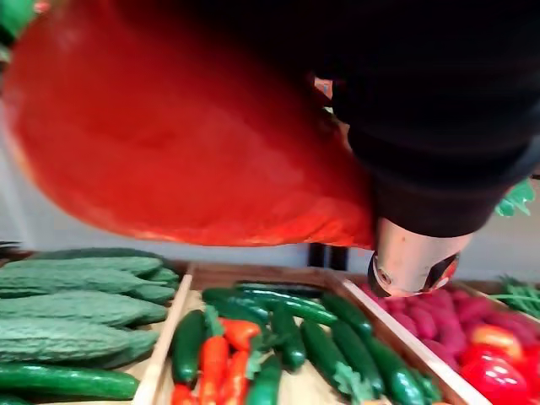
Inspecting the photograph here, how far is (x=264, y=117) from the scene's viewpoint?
0.279 feet

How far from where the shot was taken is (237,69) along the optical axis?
2.73 inches

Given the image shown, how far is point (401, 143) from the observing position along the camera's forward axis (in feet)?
0.230

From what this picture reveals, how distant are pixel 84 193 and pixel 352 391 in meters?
0.353

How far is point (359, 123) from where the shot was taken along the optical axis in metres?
0.075

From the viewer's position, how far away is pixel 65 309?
1.112 ft

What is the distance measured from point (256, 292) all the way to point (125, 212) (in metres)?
0.485

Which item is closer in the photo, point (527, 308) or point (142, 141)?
point (142, 141)

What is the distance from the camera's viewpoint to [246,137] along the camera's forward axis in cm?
9.0

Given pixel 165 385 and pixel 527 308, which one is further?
pixel 527 308

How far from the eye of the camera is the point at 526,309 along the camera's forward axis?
520 millimetres

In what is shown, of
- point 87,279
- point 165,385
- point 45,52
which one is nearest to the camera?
point 45,52

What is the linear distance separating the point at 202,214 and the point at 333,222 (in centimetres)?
5.3

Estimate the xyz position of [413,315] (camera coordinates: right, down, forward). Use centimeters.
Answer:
(24.7, 19.1, 46.1)

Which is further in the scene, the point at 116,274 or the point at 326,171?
the point at 116,274

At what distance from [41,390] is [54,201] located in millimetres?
321

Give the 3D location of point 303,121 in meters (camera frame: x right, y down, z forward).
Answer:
(0.009, -0.030, 0.087)

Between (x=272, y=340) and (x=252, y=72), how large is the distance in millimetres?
392

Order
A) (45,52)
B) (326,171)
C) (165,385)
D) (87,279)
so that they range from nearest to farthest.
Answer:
(45,52) < (326,171) < (165,385) < (87,279)

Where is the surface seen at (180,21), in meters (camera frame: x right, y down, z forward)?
(-0.023, -0.045, 0.061)

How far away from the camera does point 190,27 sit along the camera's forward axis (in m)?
0.062

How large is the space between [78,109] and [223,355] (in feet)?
1.220

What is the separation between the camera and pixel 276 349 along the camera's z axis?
38.3 centimetres
